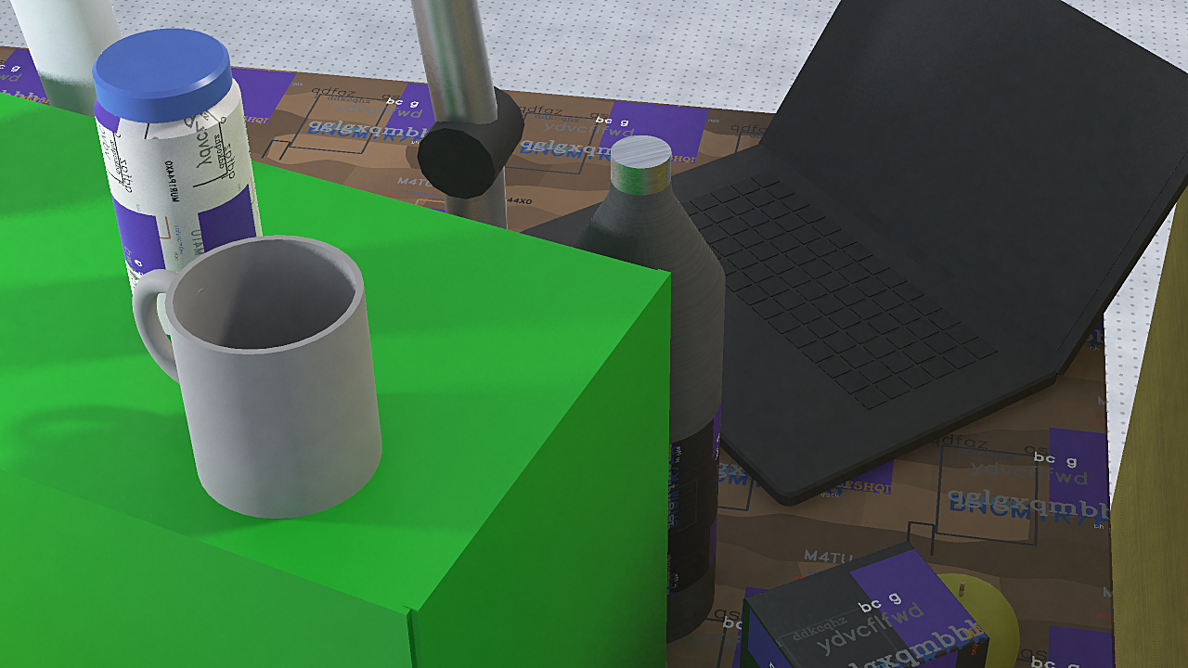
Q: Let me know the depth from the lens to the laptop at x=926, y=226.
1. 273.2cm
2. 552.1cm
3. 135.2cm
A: 3
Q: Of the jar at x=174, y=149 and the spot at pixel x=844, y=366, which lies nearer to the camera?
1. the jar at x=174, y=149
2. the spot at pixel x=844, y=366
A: 1
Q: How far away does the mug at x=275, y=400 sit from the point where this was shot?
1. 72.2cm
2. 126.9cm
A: 1
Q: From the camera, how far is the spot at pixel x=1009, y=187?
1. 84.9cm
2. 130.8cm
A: 2
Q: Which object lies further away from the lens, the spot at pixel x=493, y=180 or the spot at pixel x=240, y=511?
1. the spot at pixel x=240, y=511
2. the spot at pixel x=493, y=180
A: 2
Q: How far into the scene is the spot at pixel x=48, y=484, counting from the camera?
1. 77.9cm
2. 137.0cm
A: 1
